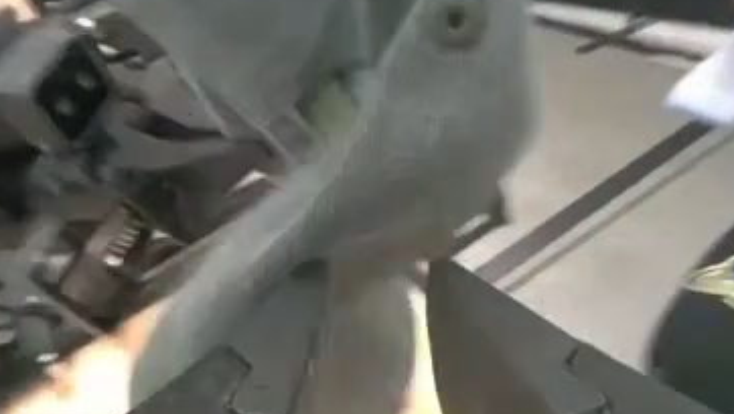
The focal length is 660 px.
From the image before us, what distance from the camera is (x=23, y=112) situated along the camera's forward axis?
0.300 m

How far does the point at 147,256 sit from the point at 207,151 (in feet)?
0.236

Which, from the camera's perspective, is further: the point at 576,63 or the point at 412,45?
the point at 576,63

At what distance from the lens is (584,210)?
1.778 metres

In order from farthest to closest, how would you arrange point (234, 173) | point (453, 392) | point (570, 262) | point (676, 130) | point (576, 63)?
point (576, 63) > point (676, 130) > point (570, 262) > point (234, 173) > point (453, 392)

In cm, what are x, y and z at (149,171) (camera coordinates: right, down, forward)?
(-10.1, -1.6, 29.8)

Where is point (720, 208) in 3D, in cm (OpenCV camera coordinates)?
(85.8, 0.1, 165.1)

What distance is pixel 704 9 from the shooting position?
215.2cm

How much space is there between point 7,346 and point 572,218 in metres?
1.461

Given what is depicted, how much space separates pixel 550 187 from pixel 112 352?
148.7cm

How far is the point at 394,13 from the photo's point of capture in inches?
4.10

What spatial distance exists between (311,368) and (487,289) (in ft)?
0.103

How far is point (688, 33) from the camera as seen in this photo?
221.9 cm

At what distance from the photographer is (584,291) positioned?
157.3cm

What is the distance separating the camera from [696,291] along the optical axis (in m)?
0.812

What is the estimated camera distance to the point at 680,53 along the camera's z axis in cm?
220.1

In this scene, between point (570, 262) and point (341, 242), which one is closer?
point (341, 242)

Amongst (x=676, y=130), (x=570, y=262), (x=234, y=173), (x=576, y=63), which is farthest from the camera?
(x=576, y=63)

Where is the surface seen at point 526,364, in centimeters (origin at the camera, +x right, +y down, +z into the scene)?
(1.7, 1.7, 7.3)

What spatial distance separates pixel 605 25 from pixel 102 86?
2.469 meters

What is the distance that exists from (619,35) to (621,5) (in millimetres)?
112

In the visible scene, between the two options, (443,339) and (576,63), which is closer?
(443,339)

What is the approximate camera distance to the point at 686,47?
218.0cm
